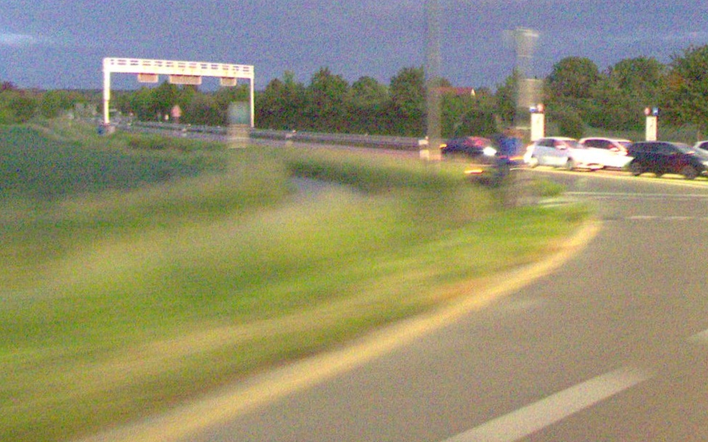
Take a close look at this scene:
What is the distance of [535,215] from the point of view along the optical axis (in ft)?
38.9

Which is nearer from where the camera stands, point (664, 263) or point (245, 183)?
point (664, 263)

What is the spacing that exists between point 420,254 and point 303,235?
1.36m

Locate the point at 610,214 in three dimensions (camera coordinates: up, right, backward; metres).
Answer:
(0.10, 5.13, -14.02)

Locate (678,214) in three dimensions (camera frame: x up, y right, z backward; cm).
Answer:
(12, 657, -1411)

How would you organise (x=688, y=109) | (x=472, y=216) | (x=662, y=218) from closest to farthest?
(x=472, y=216) < (x=662, y=218) < (x=688, y=109)

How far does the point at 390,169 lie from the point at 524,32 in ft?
22.3

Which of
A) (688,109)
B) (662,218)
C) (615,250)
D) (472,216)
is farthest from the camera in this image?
(688,109)

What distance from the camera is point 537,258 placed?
8.15m

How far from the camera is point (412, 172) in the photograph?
20356 mm

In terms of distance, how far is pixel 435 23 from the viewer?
805 inches

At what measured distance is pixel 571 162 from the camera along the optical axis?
3284 cm

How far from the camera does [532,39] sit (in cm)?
1604

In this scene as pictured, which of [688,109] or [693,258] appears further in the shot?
[688,109]

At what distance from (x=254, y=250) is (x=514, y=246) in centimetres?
303

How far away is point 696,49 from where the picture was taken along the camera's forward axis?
5719cm

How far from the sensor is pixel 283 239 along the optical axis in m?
7.26

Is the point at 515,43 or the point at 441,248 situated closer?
the point at 441,248

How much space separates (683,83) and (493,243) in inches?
2284

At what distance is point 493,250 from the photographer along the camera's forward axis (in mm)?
8112

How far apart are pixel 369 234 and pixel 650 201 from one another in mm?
9600

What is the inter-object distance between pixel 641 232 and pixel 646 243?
4.38ft

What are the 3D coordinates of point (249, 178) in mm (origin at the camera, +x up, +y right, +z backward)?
(1136, -2798, -19729)
